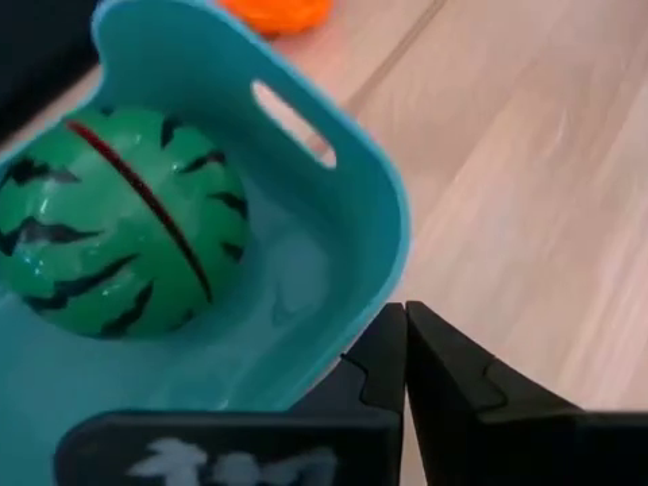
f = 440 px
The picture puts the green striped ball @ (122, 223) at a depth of 10.2 cm.
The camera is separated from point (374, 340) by 8.0 cm.
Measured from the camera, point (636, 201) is 16.3 cm away.
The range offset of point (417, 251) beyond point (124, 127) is 4.8 cm.
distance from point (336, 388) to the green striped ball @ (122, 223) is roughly 6.6 cm
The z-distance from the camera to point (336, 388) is 6.3 cm.
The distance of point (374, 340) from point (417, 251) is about 8.2 cm.
